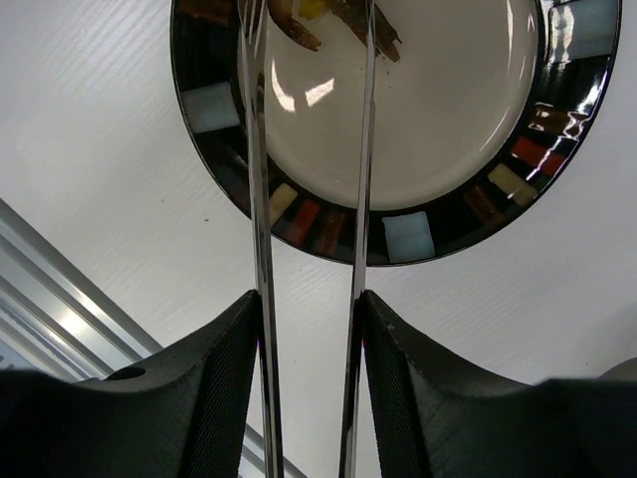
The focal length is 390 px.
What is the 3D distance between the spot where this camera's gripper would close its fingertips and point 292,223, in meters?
0.092

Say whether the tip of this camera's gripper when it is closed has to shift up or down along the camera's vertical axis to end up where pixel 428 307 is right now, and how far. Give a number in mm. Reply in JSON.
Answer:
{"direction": "down", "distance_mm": 25}

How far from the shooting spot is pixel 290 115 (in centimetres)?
22.3

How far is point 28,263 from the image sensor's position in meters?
0.286

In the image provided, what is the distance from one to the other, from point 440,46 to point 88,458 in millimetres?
226

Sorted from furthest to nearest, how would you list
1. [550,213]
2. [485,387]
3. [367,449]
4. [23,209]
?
[367,449], [23,209], [550,213], [485,387]

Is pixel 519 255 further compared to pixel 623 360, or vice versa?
pixel 623 360

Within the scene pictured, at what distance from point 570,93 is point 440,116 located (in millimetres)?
65

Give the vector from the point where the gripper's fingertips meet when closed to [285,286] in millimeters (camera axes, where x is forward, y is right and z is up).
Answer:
(128, -20, -11)

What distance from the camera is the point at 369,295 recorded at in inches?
5.39

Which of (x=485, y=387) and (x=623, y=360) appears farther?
(x=623, y=360)

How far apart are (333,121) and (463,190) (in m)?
0.085

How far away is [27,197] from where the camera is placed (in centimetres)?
26.6

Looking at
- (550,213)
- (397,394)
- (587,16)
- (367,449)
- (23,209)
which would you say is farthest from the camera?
(367,449)

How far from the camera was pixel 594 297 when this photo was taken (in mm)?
262

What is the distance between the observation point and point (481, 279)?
0.263 m

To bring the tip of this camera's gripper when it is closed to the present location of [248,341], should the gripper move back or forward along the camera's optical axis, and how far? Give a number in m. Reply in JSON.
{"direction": "back", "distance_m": 0.029}

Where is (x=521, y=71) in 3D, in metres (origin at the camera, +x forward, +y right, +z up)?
(0.204, 0.107, 0.090)

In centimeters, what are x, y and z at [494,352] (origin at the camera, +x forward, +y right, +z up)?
(28.4, 12.9, -8.0)

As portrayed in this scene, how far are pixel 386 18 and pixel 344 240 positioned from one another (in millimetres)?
122

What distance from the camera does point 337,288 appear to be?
0.274 m

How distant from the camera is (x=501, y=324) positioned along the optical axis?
0.275 m

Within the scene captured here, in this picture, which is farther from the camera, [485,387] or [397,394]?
[397,394]

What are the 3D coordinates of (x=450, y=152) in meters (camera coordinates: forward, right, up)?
(0.224, 0.076, 0.052)

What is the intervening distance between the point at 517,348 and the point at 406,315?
86 mm

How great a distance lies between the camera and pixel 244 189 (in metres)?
0.229

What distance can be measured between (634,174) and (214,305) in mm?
285
